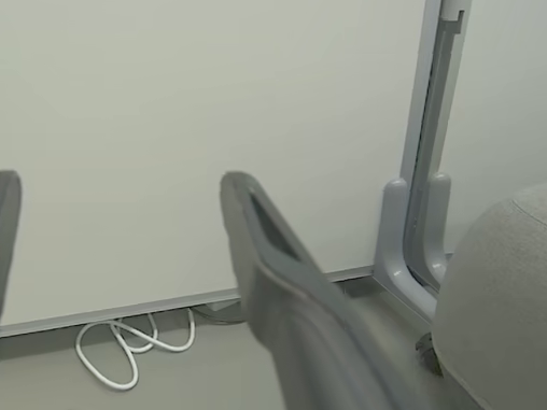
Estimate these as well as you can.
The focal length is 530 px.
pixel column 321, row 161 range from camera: 859 millimeters.
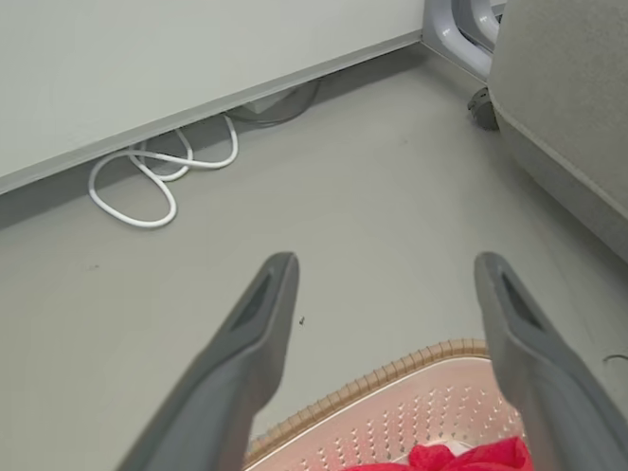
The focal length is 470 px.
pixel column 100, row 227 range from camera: 621 millimeters.
